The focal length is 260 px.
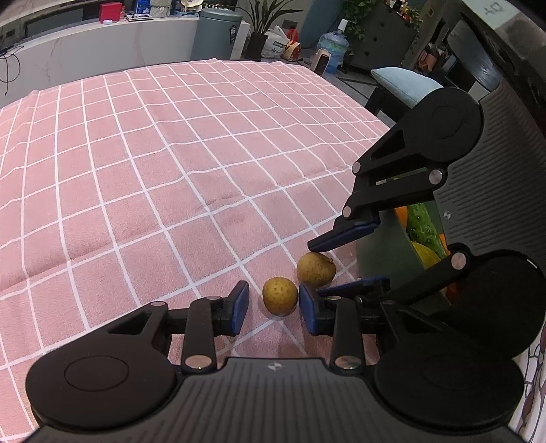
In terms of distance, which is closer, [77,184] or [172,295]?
[172,295]

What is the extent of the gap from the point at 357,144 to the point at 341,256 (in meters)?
0.216

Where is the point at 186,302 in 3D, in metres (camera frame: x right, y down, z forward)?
(-0.056, 0.049, 0.151)

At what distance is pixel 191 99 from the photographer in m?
0.296

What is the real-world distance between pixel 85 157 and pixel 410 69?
179.27 inches

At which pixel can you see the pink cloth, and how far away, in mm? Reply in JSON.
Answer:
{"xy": [171, 164], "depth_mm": 217}

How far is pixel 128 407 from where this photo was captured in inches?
1.45

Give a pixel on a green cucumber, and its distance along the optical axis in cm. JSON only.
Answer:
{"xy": [421, 225], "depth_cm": 20.6}

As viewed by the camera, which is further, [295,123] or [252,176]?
[295,123]

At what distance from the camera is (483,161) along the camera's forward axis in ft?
0.234

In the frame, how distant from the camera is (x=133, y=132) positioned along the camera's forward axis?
22.7cm

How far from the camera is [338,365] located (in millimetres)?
58

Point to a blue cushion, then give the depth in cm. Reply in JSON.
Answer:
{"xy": [406, 83], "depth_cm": 52.3}

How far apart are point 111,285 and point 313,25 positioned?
8.829 ft

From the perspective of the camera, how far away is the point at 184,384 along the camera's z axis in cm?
4.9

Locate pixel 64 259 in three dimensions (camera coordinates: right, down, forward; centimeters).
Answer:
(-14.8, 2.4, 13.3)

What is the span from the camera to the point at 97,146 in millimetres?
202

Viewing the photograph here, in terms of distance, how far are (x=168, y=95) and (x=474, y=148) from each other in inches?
13.46

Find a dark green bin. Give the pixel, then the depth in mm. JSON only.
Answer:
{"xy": [382, 252], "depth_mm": 151}

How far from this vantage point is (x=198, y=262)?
0.170 metres
